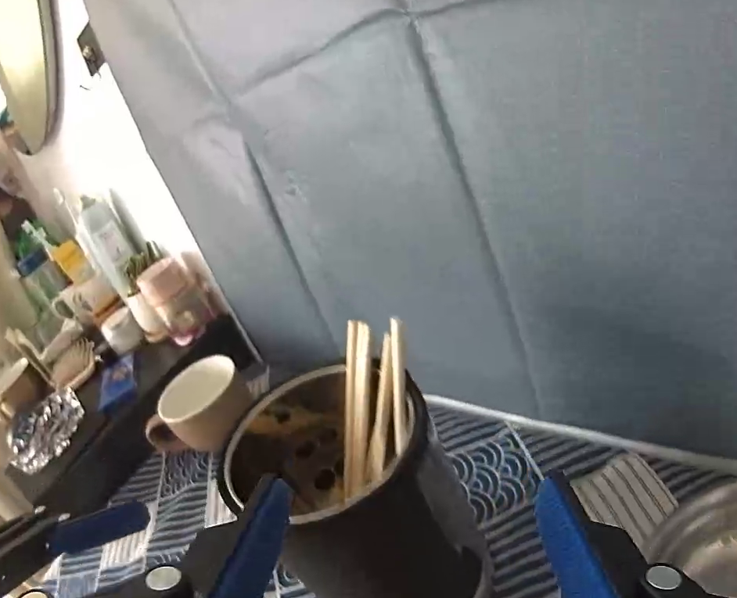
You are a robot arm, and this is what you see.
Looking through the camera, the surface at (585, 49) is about 18 cm away.
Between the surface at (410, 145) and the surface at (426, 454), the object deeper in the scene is the surface at (410, 145).
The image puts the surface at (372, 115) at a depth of 28 cm.
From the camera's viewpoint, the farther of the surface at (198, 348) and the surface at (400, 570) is the surface at (198, 348).
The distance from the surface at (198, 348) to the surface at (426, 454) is 44 cm.
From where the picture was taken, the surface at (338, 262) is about 40 cm away.
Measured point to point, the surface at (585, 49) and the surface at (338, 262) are 26 cm apart.
